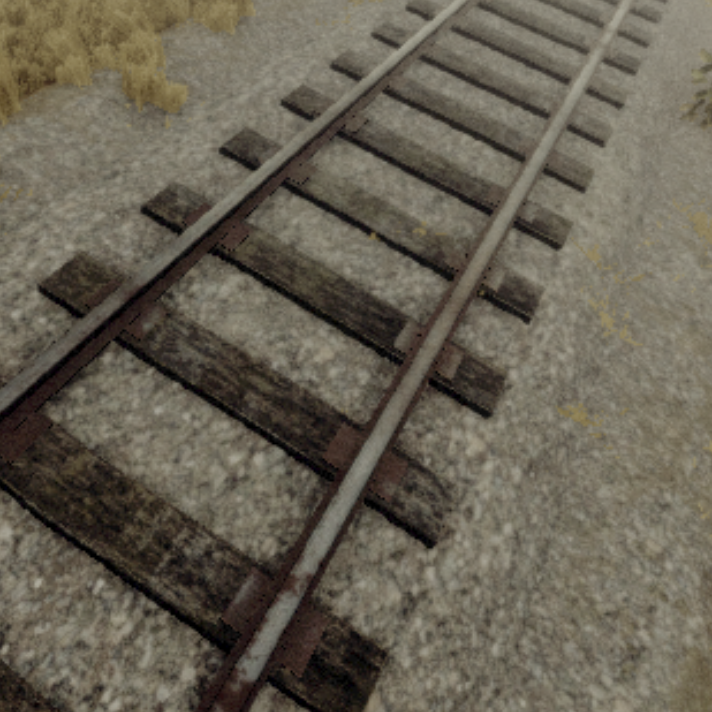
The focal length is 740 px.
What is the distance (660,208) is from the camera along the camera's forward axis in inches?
284

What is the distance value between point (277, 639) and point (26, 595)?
1.04 m

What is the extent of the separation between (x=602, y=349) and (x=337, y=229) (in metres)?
2.02

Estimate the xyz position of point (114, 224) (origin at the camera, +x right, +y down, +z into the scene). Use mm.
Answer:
(-1556, -844, 4457)

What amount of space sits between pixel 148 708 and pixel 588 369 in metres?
3.58

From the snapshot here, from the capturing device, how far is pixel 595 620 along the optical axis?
4103 millimetres

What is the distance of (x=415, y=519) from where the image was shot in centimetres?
383

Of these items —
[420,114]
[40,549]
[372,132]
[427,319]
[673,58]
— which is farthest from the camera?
[673,58]

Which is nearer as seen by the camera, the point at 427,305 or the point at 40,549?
the point at 40,549

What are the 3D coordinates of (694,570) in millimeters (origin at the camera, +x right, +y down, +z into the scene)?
(1786, 1145, 4596)

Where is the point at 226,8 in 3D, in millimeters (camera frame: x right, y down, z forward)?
(-1247, -3339, 6693)

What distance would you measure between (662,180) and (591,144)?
0.82 m

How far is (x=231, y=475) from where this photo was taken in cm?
365

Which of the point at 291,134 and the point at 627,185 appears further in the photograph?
the point at 627,185

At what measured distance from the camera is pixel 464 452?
169 inches

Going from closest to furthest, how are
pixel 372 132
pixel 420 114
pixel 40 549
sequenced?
pixel 40 549 → pixel 372 132 → pixel 420 114

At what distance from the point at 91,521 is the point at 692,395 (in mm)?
4235

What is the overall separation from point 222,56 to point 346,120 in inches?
59.4

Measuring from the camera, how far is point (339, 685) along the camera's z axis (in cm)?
317

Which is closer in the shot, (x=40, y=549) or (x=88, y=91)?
(x=40, y=549)

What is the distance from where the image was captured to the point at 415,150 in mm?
6122

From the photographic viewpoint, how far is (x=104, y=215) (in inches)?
177

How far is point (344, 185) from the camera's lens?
18.0 feet
